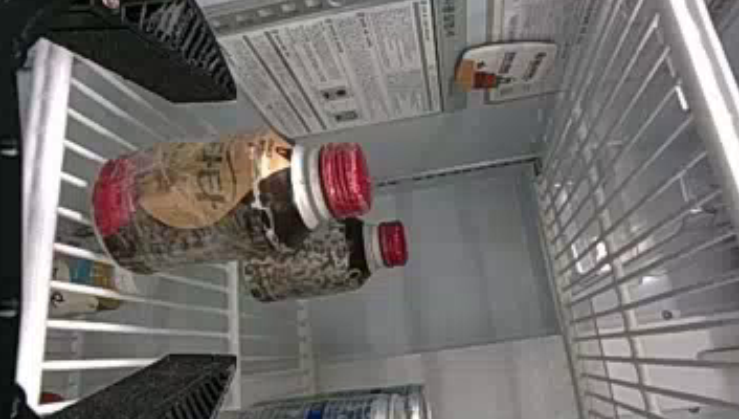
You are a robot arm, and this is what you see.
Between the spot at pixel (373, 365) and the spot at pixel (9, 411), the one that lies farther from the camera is the spot at pixel (373, 365).
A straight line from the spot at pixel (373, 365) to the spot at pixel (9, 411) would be 43 centimeters long.
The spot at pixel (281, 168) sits 21 centimeters from the camera.
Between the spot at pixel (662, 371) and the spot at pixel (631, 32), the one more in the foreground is the spot at pixel (631, 32).
